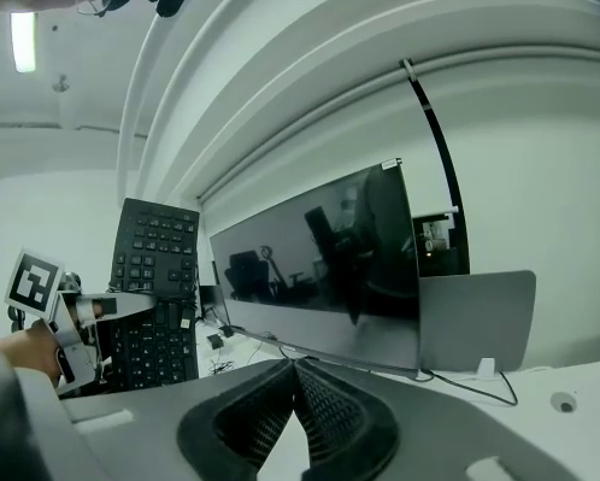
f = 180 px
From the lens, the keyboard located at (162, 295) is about 220 mm away.
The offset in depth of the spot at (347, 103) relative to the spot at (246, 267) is 231 mm.
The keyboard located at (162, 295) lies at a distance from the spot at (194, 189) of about 1495 mm.
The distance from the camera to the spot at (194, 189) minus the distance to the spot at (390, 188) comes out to 1174 mm.
